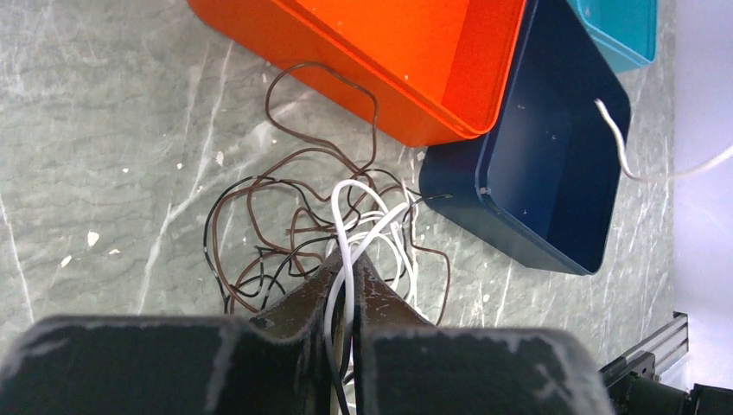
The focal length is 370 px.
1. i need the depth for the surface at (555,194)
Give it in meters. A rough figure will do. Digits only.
0.39
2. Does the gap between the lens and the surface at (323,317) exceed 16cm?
nope
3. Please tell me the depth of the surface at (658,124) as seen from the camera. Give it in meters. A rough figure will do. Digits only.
0.57
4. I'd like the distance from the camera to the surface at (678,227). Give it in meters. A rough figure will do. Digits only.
0.65
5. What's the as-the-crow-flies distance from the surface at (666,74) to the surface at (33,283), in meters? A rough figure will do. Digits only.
0.80
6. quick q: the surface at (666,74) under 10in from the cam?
nope
